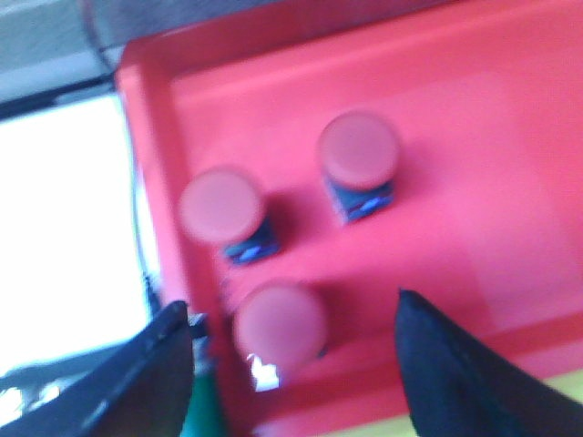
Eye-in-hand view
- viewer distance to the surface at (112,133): 304 mm
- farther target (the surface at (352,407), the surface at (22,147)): The surface at (22,147)
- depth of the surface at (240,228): 198 mm
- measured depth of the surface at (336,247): 268 mm
